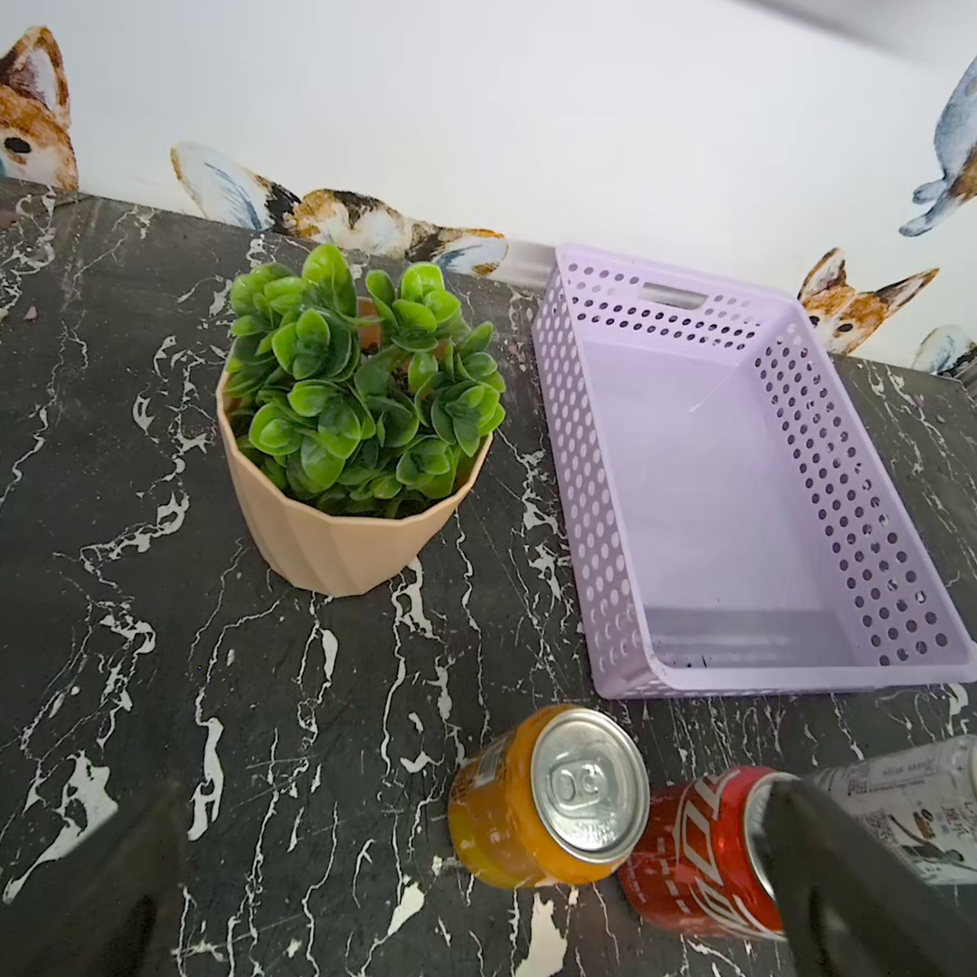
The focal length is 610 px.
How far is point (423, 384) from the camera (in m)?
0.287
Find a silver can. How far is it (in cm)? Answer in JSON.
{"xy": [961, 800], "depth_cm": 27.3}
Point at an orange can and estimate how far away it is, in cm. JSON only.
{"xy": [552, 792], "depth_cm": 24.6}
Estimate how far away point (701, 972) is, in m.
0.330
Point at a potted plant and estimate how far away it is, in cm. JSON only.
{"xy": [360, 387], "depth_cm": 27.3}
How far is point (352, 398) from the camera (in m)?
0.275
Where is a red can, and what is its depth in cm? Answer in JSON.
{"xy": [691, 875], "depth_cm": 28.1}
